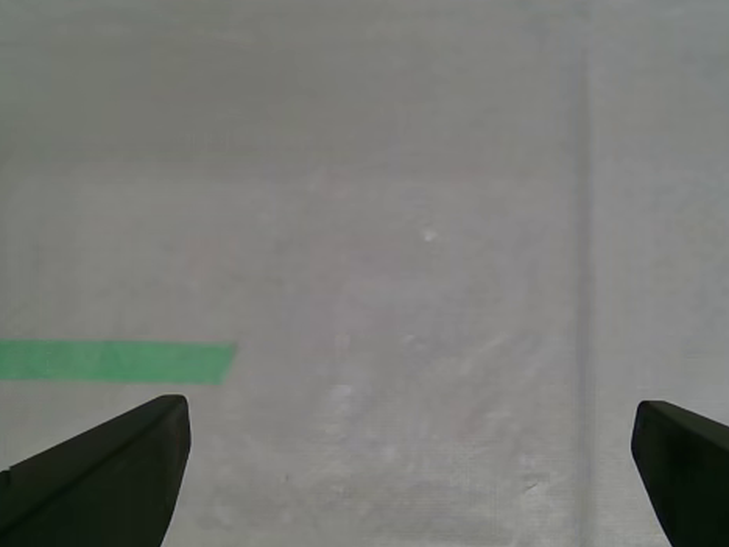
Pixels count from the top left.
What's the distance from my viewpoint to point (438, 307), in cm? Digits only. 27.6
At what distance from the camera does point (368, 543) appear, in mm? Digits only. 264
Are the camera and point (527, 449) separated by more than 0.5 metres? no
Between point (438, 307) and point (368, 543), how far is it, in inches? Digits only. 4.4
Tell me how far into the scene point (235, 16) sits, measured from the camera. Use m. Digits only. 0.295
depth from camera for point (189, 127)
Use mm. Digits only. 290
